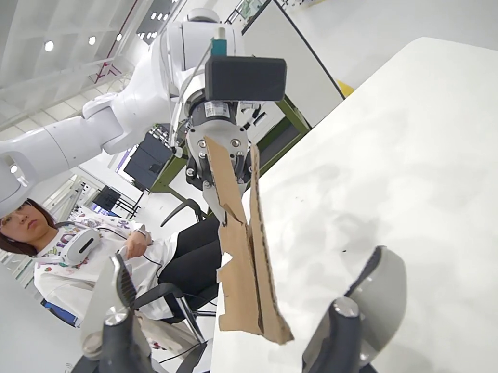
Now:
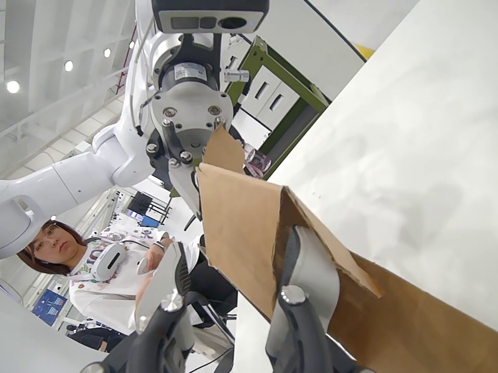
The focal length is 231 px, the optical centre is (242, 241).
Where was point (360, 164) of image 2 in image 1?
[339, 174]
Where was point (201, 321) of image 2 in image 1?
[172, 315]
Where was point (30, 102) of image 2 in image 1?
[1, 76]
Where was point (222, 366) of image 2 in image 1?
[187, 362]
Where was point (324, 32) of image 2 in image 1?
[311, 63]
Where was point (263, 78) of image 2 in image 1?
hidden
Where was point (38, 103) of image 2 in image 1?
[9, 78]
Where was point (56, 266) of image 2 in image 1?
[21, 245]
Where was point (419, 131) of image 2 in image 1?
[387, 153]
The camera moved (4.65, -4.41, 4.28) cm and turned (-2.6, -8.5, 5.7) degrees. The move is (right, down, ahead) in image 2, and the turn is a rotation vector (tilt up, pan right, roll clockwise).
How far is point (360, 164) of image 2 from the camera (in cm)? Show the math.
In image 1: (339, 174)
Lens distortion: small
Corrected for the turn = (339, 174) rotated by (2.6, 8.5, -5.7) degrees = (376, 145)
Shift in y = 145 - 164 = -19 px
Pixels from centre = 145 - 241 = -96 px
Depth = (focal length * move down - pixels from centre * move ahead) / shift = (231 * (-4.41) - (-96) * 4.28) / (-19) = (-1018.71 - (-410.88)) / (-19) = -607.83 / (-19) = 32.0 cm
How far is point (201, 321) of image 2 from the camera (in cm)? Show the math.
In image 1: (172, 315)
Lens distortion: small
Corrected for the turn = (172, 315) rotated by (2.6, 8.5, -5.7) degrees = (215, 306)
Shift in y = 306 - 321 = -15 px
Pixels from centre = 306 - 241 = 65 px
Depth = (focal length * move down - pixels from centre * move ahead) / shift = (231 * (-4.41) - 65 * 4.28) / (-15) = (-1018.71 - 278.2) / (-15) = -1296.91 / (-15) = 86.5 cm
